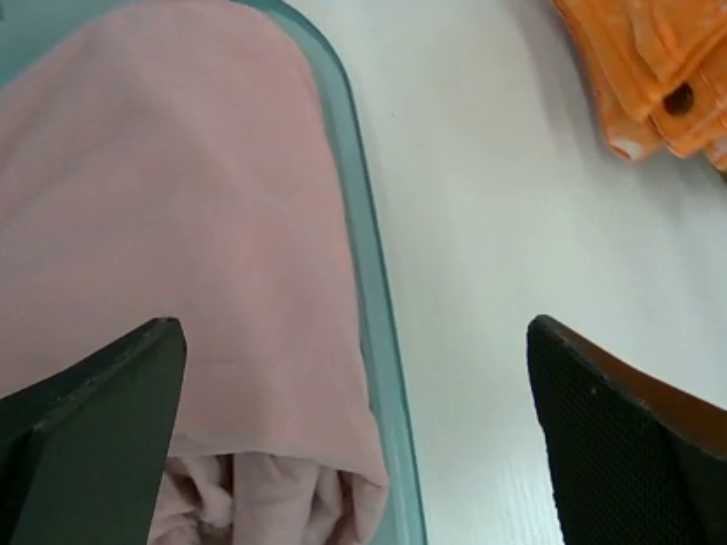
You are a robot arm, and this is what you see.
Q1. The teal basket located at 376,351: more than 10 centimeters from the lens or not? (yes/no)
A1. Yes

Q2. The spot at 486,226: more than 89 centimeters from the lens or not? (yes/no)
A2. No

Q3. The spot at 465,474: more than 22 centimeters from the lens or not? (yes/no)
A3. Yes

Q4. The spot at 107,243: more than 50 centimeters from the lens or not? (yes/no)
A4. No

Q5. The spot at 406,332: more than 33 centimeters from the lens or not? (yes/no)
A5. Yes

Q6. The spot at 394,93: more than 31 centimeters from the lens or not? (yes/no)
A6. Yes

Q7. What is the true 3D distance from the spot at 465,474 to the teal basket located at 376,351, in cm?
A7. Roughly 12.0 centimeters

